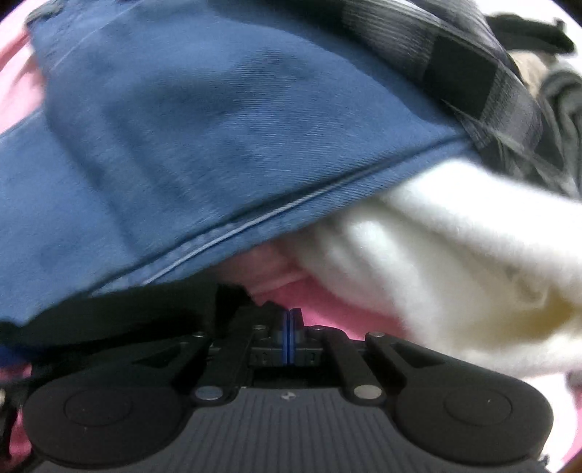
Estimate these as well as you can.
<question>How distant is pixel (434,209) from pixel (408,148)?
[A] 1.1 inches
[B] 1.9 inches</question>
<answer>A</answer>
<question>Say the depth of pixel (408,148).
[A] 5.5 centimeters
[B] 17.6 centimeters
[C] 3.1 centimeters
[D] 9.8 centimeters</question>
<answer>D</answer>
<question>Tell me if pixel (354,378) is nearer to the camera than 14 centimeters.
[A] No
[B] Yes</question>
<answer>B</answer>
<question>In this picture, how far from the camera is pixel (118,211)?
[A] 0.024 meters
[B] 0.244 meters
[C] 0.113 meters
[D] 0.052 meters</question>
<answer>C</answer>
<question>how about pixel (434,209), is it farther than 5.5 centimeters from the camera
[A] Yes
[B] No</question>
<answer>A</answer>
